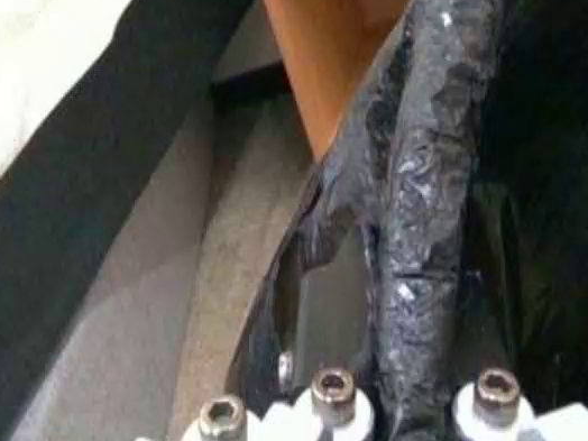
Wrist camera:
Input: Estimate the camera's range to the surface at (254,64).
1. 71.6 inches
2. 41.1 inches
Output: 2
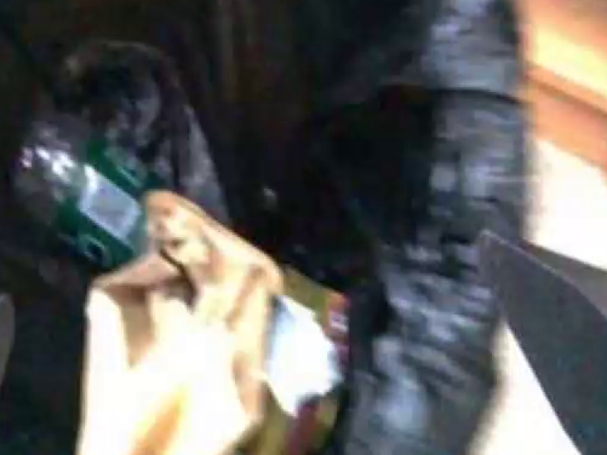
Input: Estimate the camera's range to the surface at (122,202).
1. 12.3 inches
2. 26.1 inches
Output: 1
